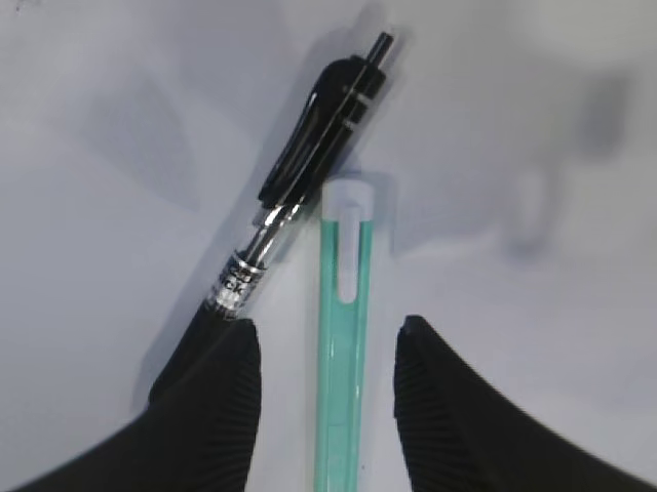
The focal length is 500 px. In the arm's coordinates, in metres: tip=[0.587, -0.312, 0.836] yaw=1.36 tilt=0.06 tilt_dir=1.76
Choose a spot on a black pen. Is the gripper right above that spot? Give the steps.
Black pen: at (347, 86)
Spot straight below the gripper: (317, 270)
Error right in the image ≈ 0.008 m
Error up in the image ≈ 0.053 m
Image right, in the arm's axes = (cos(yaw), sin(yaw)) = (cos(1.36), sin(1.36)) = (0.209, 0.978)
Image up, in the arm's axes = (-sin(yaw), cos(yaw)) = (-0.978, 0.209)
Move = error right * image right + error up * image up = 0.008 * (0.209, 0.978) + 0.053 * (-0.978, 0.209) = (-0.050, 0.019) m
Goal = tip + move = (0.587, -0.312) + (-0.050, 0.019) = (0.537, -0.293) m
Distance to move = sqrt((-0.050)^2 + 0.019^2) = 0.053 m
Lined up (within 0.02 m)? 0.053 >= 0.02, so no
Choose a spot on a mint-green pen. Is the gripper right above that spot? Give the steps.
Mint-green pen: at (347, 197)
Spot straight below the gripper: (317, 270)
Error right in the image ≈ 0.008 m
Error up in the image ≈ 0.023 m
Image right, in the arm's axes = (cos(yaw), sin(yaw)) = (cos(1.36), sin(1.36)) = (0.209, 0.978)
Image up, in the arm's axes = (-sin(yaw), cos(yaw)) = (-0.978, 0.209)
Move = error right * image right + error up * image up = 0.008 * (0.209, 0.978) + 0.023 * (-0.978, 0.209) = (-0.021, 0.013) m
Goal = tip + move = (0.587, -0.312) + (-0.021, 0.013) = (0.566, -0.299) m
Distance to move = sqrt((-0.021)^2 + 0.013^2) = 0.025 m
Lined up (within 0.02 m)? 0.025 >= 0.02, so no
